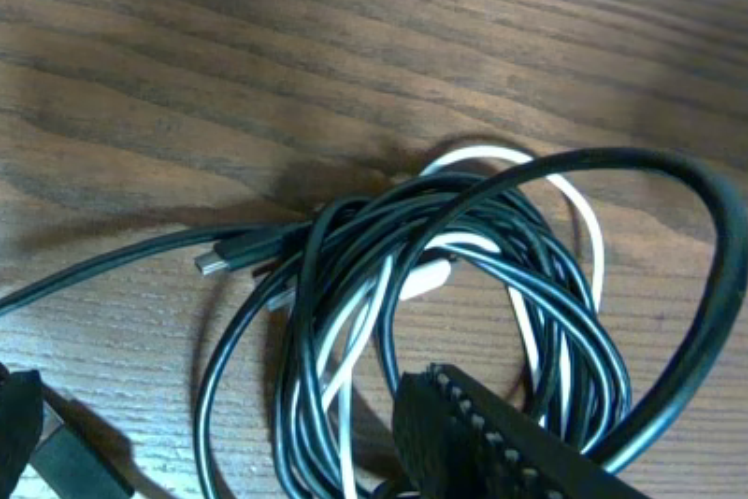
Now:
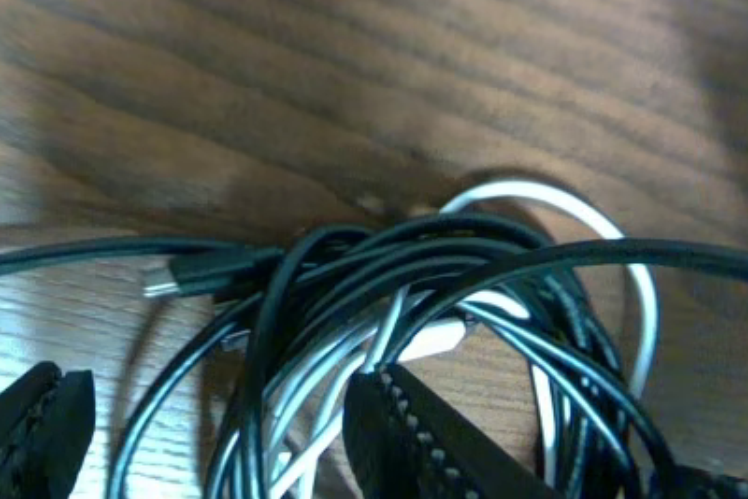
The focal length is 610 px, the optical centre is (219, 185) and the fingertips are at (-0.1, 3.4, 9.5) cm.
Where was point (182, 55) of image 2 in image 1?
[113, 86]
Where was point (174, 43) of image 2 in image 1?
[105, 77]
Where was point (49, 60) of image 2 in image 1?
[3, 100]
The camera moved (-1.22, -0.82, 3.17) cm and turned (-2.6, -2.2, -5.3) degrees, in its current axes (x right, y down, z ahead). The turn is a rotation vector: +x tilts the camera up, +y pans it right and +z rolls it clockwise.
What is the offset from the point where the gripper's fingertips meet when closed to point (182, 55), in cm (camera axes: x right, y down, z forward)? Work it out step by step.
Same point in image 1: (113, 86)
Lens distortion: small
With the camera's turn undone = (113, 86) rotated by (2.6, 2.2, 5.3) degrees = (147, 50)
Disparity in x = 147 - 182 = -35 px
Pixels from centre = 147 - 219 = -72 px
Depth = (focal length * move right - pixels from centre * move ahead) / disparity = (610 * (-1.22) - (-72) * 3.17) / (-35) = (-744.2 - (-228.24)) / (-35) = -515.96 / (-35) = 14.7 cm
Right of the camera = (x - centre x) * depth / focal length = (182 - 219) * 14.7 / 610 = -0.9 cm
Down from the camera = (y - centre y) * depth / focal length = (55 - 185) * 14.7 / 610 = -3.1 cm
Offset = (right, down, depth) - fingertips = (-0.9, -3.1, 14.7) - (-0.1, 3.4, 9.5) = (-0.8, -6.5, 5.2) cm
Would the fingertips close on that exact spot? no
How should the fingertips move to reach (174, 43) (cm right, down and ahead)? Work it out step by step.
Same point in image 1: (105, 77)
Lens distortion: small
With the camera's turn undone = (105, 77) rotated by (2.6, 2.2, 5.3) degrees = (140, 40)
Disparity in x = 140 - 174 = -34 px
Pixels from centre = 140 - 219 = -79 px
Depth = (focal length * move right - pixels from centre * move ahead) / disparity = (610 * (-1.22) - (-79) * 3.17) / (-34) = (-744.2 - (-250.43)) / (-34) = -493.77 / (-34) = 14.5 cm
Right of the camera = (x - centre x) * depth / focal length = (174 - 219) * 14.5 / 610 = -1.1 cm
Down from the camera = (y - centre y) * depth / focal length = (43 - 185) * 14.5 / 610 = -3.4 cm
Offset = (right, down, depth) - fingertips = (-1.1, -3.4, 14.5) - (-0.1, 3.4, 9.5) = (-1.0, -6.8, 5.0) cm
Would the fingertips close on that exact spot? no
